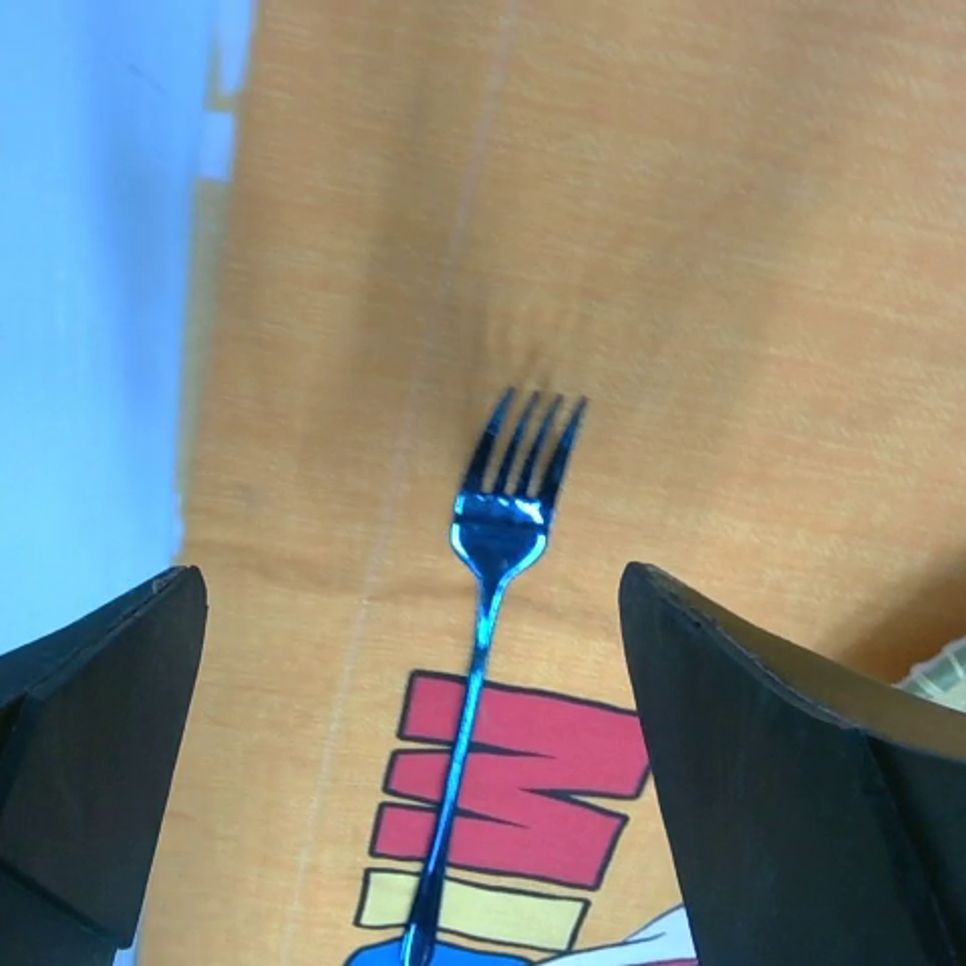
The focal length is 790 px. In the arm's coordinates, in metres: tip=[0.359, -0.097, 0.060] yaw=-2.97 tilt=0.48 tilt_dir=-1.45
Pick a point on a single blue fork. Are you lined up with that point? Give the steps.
Single blue fork: pixel (516, 486)
Spot straight below the gripper: (407, 493)
Error right in the picture ≈ 0.026 m
Error up in the picture ≈ 0.002 m
Picture right, in the arm's axes = (cos(yaw), sin(yaw)) = (cos(-2.97), sin(-2.97)) = (-0.985, -0.171)
Picture up, in the arm's axes = (-sin(yaw), cos(yaw)) = (0.171, -0.985)
Move = error right · picture right + error up · picture up = 0.026 · (-0.985, -0.171) + 0.002 · (0.171, -0.985) = (-0.025, -0.006) m
New position = tip + move = (0.359, -0.097) + (-0.025, -0.006) = (0.334, -0.103) m
Distance to move = √((-0.025)² + (-0.006)²) = 0.026 m
Lined up (within 0.02 m)? 0.026 ≥ 0.02, so no
